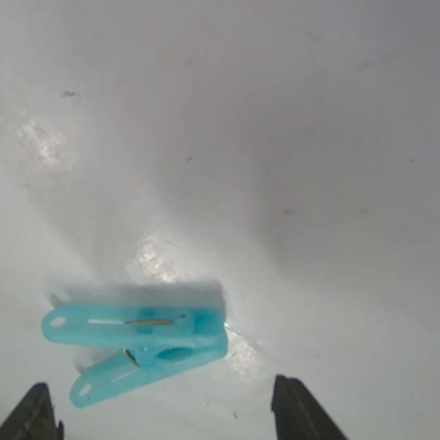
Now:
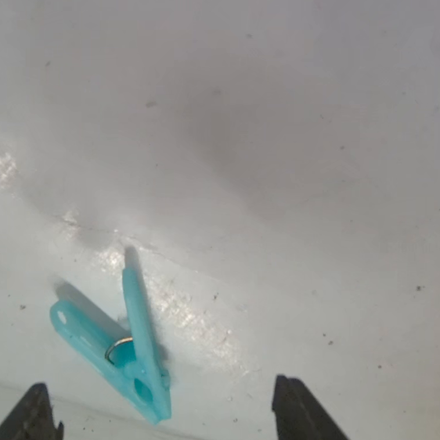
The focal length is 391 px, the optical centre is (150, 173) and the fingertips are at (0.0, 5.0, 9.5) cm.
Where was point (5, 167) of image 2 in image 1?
[121, 245]
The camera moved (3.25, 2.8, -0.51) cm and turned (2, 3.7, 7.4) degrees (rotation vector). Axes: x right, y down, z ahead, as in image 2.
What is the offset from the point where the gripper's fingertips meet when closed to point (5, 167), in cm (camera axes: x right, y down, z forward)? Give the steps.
In image 1: (121, 245)
Lens distortion: small
Without the rotation = (121, 245) rotated by (-2, -3.7, -7.4) degrees = (106, 264)
Shift in x = 106 - 5 = 101 px
Pixels from centre = 106 - 150 = -44 px
Depth = (focal length * move right - pixels from centre * move ahead) / shift = (391 * 3.25 - (-44) * (-0.51)) / 101 = (1270.75 - 22.44) / 101 = 1248.31 / 101 = 12.4 cm
Right of the camera = (x - centre x) * depth / focal length = (5 - 150) * 12.4 / 391 = -4.6 cm
Down from the camera = (y - centre y) * depth / focal length = (167 - 173) * 12.4 / 391 = -0.2 cm
Offset = (right, down, depth) - fingertips = (-4.6, -0.2, 12.4) - (0.0, 5.0, 9.5) = (-4.6, -5.2, 2.9) cm
Would the fingertips close on that exact spot? no
